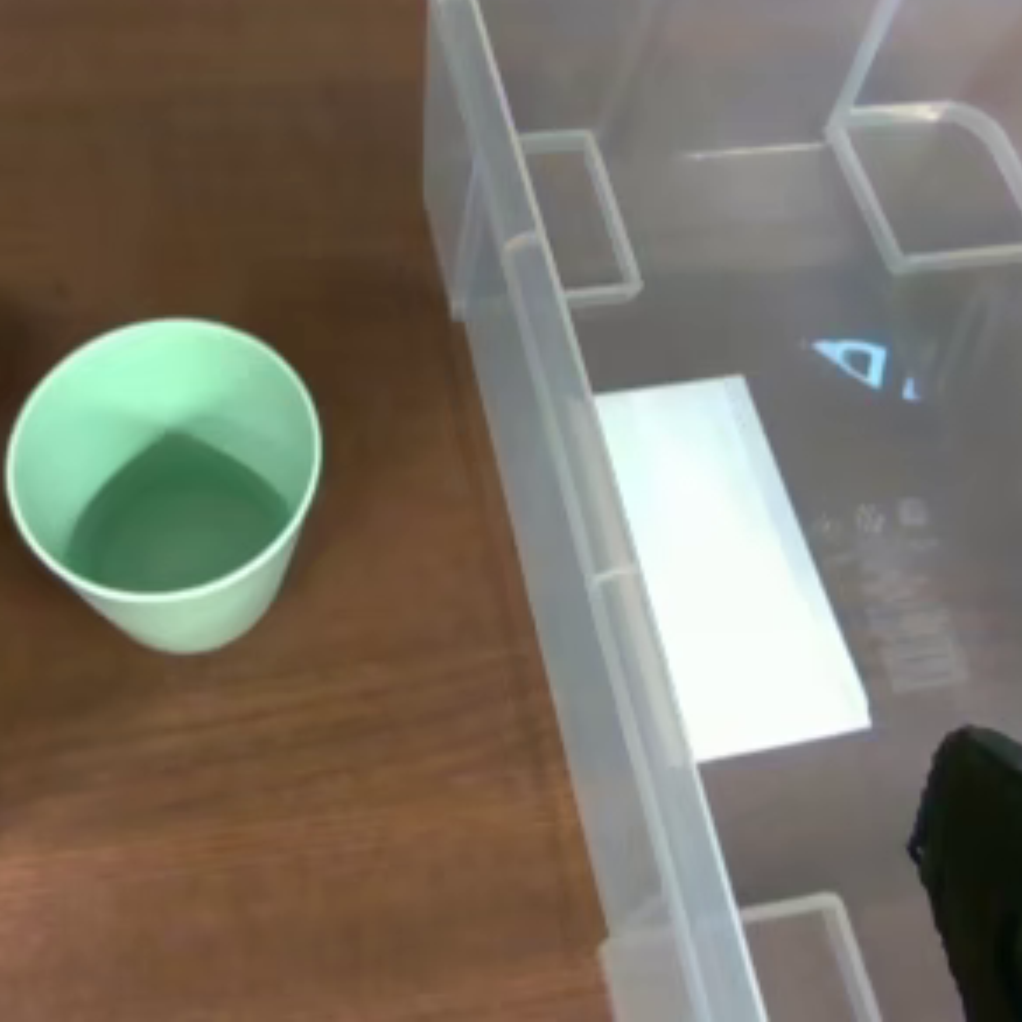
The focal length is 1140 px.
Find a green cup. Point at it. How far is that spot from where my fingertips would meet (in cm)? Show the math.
Where the fingertips would meet: at (379, 797), depth ≈ 9.5 cm
Green cup: at (166, 425), depth ≈ 33.6 cm
Forward = object depth − fingertip depth = 33.6 − 9.5 = 24.1 cm
Right of the fingertips ≈ -6.5 cm
Down from the fingertips ≈ -2.5 cm
Straight-line distance = √(forward² + right² + down²) = √(24.1² + (-6.5)² + (-2.5)²) = 25.1 cm
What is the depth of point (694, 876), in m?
0.19
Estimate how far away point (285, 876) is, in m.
0.32
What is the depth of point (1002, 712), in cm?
35.5
